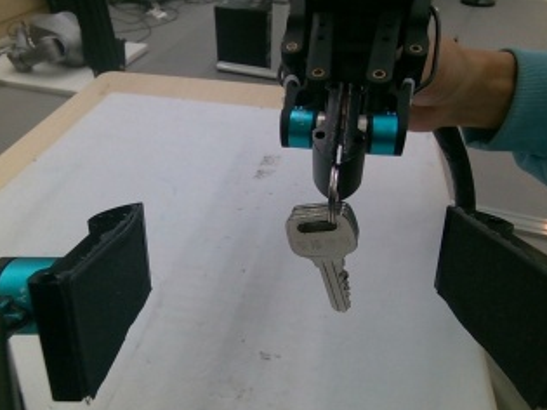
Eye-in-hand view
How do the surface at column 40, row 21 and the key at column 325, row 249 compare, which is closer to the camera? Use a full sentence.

Weighing the surface at column 40, row 21 against the key at column 325, row 249 for camera distance, the nearer is the key at column 325, row 249.

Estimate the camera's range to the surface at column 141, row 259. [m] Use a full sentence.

Along the camera's viewing axis, the surface at column 141, row 259 is 0.088 m out.

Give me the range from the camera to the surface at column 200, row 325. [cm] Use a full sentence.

Looking through the camera, the surface at column 200, row 325 is about 30.7 cm away.

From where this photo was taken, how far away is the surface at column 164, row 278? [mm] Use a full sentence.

From the lens, the surface at column 164, row 278 is about 340 mm away.

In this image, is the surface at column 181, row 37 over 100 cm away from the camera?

Yes.

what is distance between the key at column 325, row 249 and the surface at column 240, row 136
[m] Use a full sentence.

distance from the key at column 325, row 249 to the surface at column 240, row 136 is roughly 0.404 m

